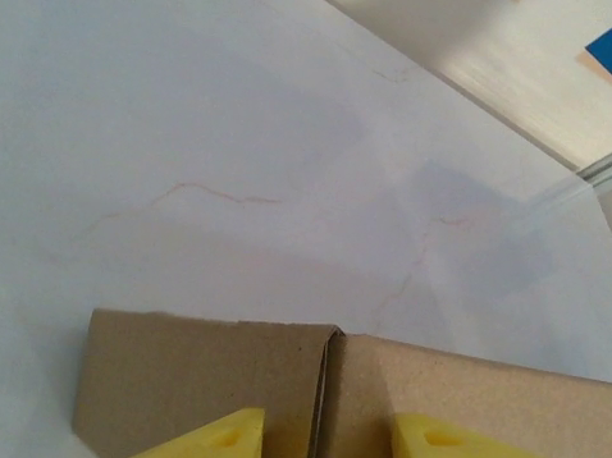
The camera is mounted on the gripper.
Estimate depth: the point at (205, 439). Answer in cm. About 7.9 cm.
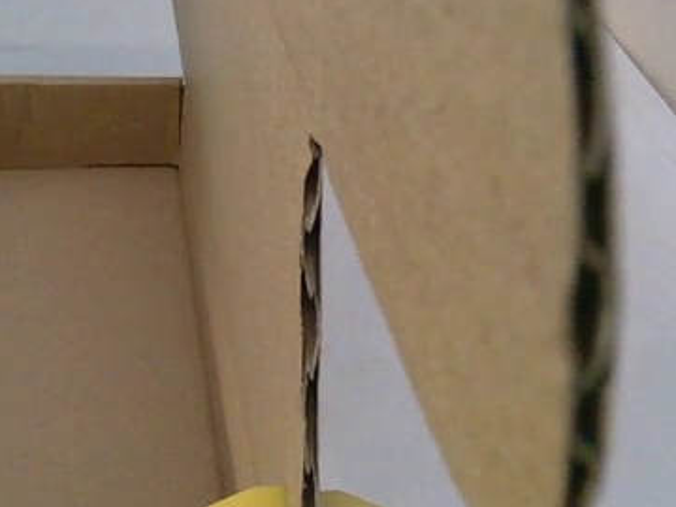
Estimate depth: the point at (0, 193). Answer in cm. About 35.9 cm.
